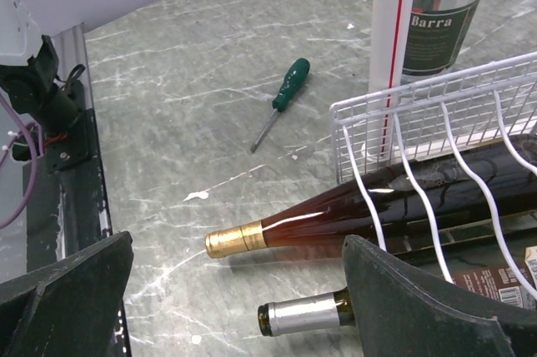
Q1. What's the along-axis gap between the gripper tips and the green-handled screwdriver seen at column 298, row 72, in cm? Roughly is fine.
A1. 38

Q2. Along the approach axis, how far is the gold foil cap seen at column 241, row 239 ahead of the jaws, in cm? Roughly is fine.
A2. 12

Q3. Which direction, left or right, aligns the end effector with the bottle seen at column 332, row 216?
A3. right

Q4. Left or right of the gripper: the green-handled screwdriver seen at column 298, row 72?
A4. right

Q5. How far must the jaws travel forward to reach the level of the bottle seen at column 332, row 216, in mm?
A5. 127

